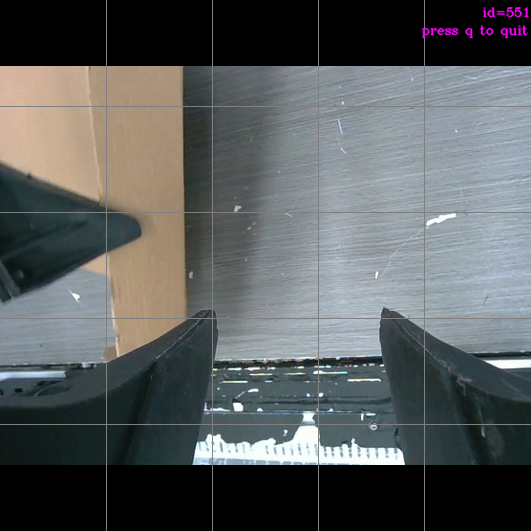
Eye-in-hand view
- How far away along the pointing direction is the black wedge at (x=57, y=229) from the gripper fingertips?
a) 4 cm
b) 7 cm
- b
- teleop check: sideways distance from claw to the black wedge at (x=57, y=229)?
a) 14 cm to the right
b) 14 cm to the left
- b
